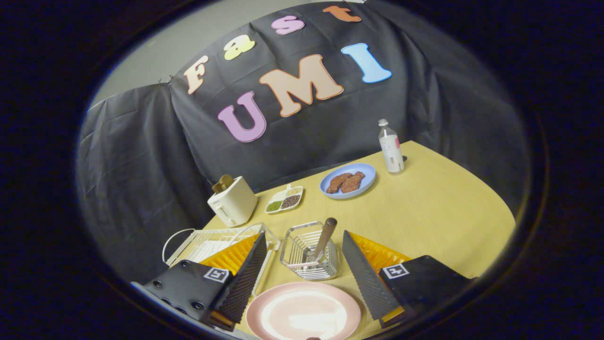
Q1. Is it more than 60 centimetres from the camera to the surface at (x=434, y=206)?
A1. no

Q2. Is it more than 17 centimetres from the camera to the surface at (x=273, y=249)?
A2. yes

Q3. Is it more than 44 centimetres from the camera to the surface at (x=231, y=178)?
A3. yes

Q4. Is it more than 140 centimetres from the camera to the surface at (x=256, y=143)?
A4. no

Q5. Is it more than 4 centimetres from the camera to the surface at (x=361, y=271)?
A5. yes

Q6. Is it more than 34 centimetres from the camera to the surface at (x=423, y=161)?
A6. yes

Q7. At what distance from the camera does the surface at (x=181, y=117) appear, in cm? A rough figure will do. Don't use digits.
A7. seventy-eight centimetres

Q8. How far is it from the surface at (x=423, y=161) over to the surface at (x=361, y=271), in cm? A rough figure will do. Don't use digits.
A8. fifty-four centimetres

